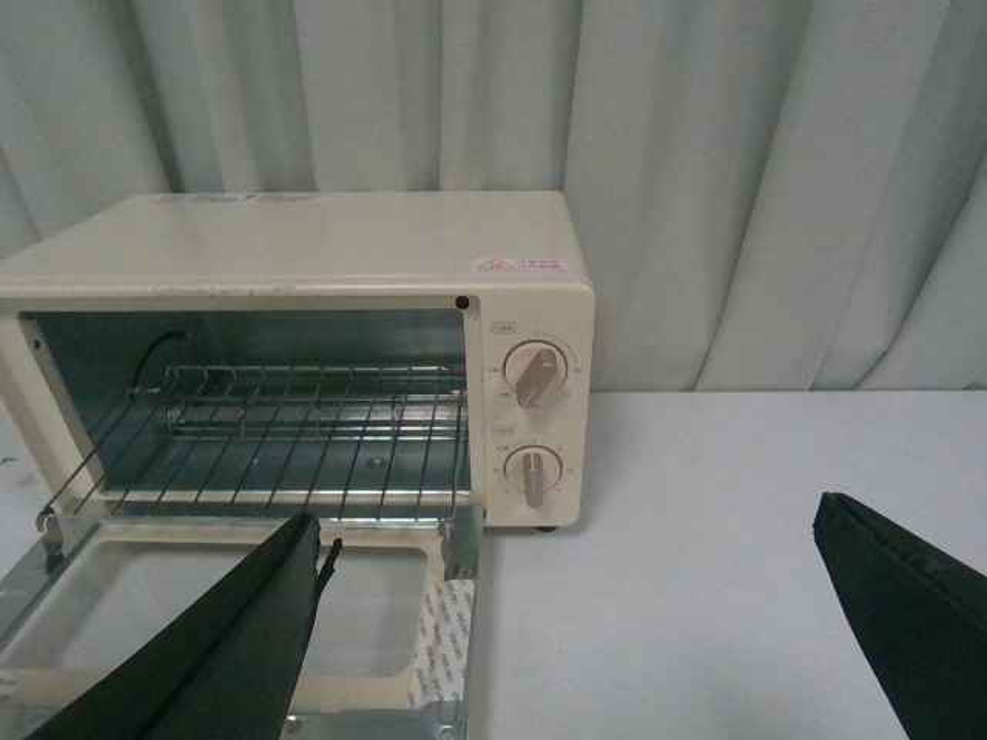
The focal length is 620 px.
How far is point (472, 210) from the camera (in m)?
0.45
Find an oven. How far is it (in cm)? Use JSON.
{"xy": [227, 363], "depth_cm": 53.1}
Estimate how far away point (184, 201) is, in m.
0.48
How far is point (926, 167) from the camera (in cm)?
48.2
